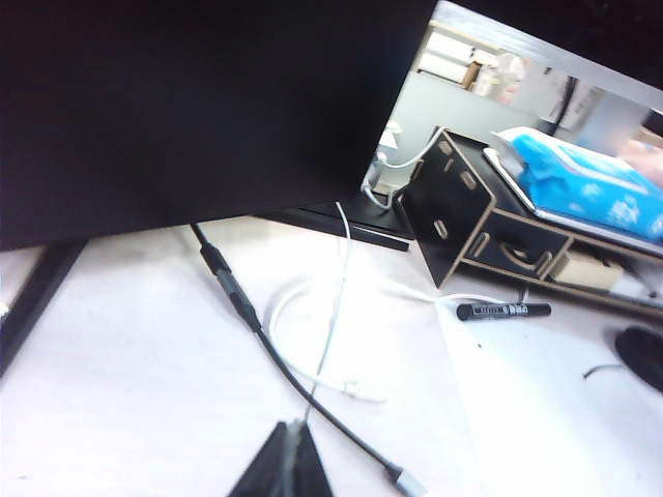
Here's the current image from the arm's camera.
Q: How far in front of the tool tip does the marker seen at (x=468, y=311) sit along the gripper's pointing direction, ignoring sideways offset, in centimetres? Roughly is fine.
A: 33
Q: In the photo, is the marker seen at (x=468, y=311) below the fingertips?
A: no
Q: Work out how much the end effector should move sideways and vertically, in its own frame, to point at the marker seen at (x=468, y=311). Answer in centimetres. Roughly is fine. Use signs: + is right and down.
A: (+14, +21)
